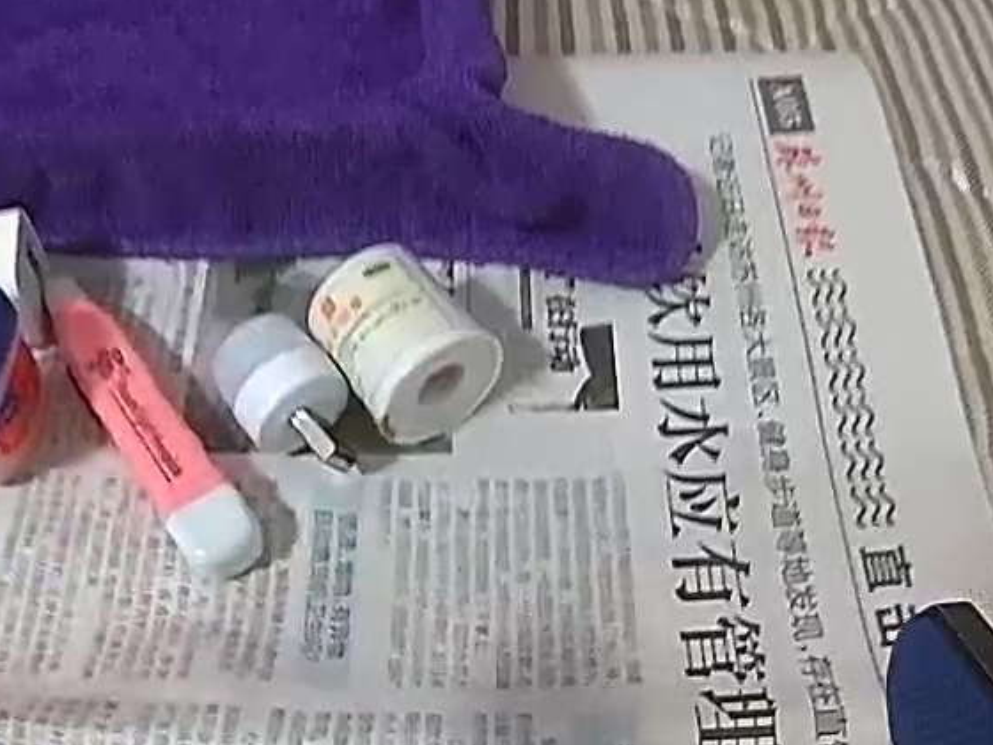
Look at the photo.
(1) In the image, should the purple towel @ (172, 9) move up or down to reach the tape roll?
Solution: Down
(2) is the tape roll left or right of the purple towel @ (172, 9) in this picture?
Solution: Right
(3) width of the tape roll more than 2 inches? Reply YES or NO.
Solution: NO
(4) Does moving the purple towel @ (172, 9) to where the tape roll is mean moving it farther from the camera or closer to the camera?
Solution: Closer
